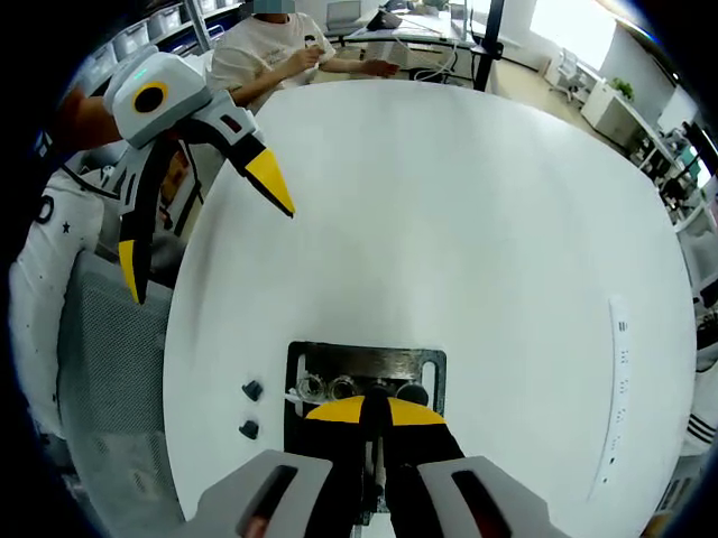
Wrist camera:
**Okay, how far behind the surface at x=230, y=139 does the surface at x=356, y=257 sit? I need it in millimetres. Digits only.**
111

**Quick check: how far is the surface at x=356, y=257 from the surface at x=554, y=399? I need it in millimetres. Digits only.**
261

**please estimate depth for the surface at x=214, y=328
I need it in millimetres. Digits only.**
214

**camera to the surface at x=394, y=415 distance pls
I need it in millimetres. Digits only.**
89

